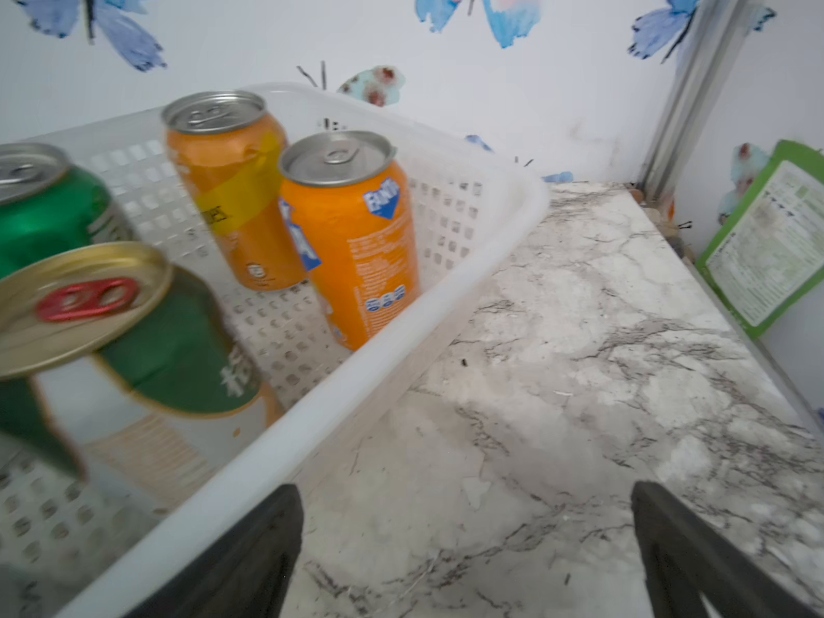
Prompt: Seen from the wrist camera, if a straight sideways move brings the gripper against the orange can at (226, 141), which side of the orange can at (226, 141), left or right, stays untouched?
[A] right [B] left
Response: [B]

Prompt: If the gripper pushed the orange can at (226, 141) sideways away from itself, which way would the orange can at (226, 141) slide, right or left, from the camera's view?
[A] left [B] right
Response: [A]

